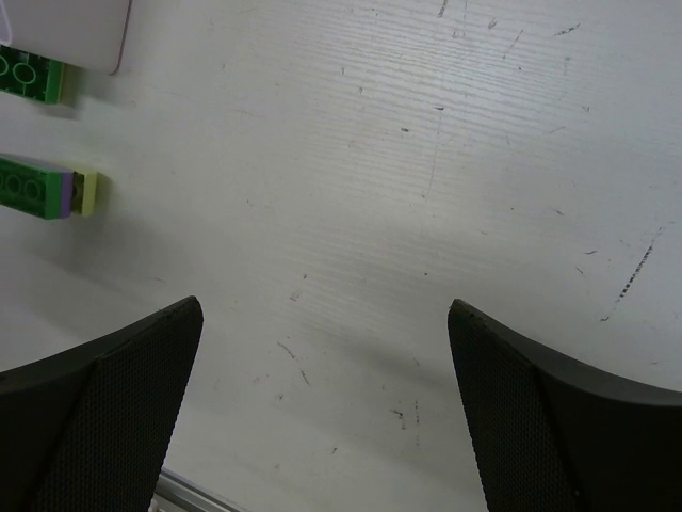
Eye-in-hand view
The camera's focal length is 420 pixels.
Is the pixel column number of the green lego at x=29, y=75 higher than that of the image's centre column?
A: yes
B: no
B: no
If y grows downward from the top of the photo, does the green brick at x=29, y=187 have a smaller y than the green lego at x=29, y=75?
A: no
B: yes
A: no
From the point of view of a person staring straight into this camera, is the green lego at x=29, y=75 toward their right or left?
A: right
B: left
A: right
